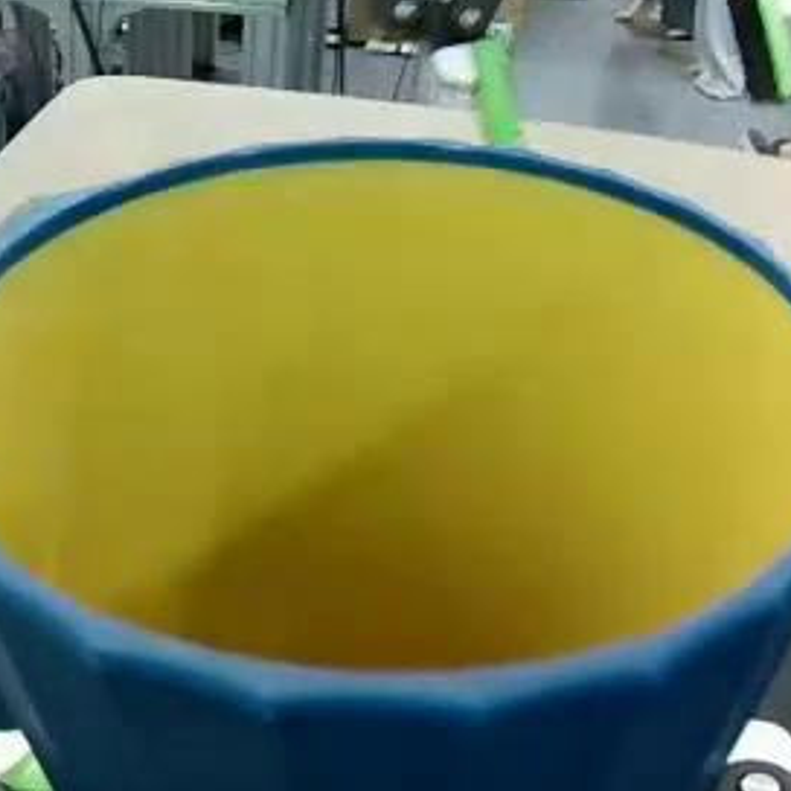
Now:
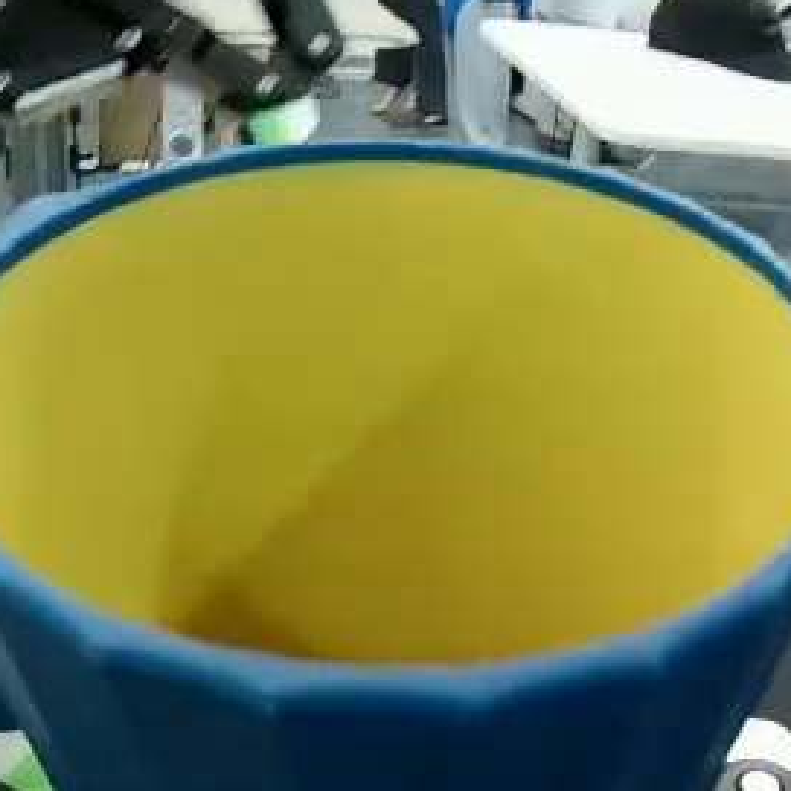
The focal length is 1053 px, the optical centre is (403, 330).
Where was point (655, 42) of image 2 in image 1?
out of view
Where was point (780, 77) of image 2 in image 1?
out of view
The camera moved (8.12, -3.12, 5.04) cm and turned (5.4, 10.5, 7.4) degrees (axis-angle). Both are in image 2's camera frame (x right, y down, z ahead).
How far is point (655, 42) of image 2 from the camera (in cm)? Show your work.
In image 1: out of view, so can't triangulate
Depth by eye ≈ 137.9 cm
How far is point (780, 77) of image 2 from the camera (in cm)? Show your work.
In image 1: out of view, so can't triangulate
Depth by eye ≈ 130.6 cm
